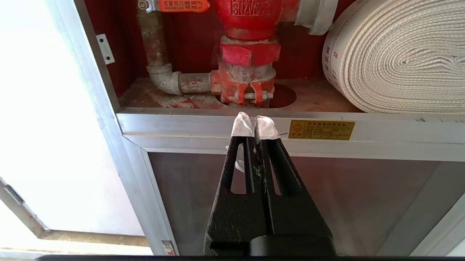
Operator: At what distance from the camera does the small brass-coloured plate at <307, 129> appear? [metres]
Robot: About 0.352 metres
